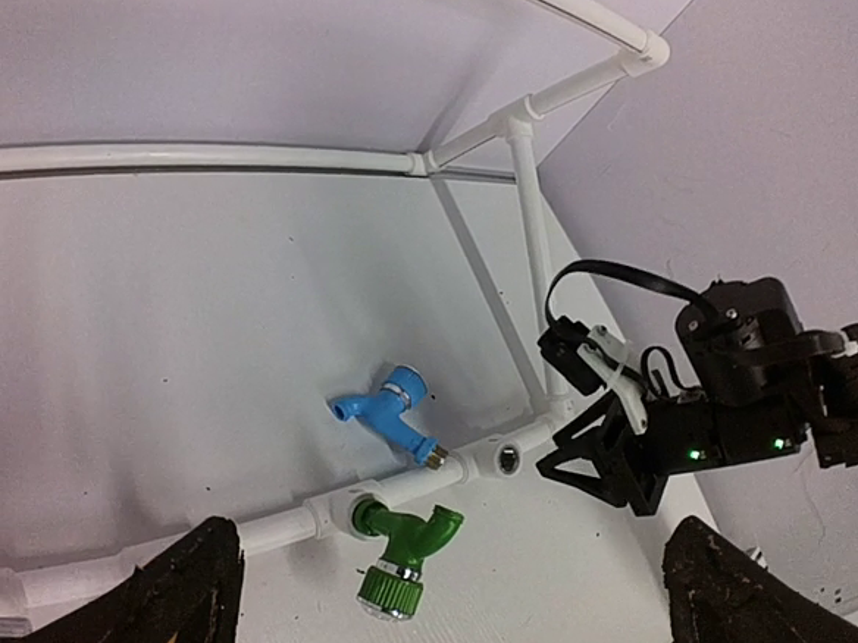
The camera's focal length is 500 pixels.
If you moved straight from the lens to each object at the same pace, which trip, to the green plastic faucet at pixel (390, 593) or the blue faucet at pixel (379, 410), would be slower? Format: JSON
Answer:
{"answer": "the blue faucet"}
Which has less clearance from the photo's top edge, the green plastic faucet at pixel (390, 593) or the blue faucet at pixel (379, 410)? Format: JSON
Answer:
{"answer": "the blue faucet"}
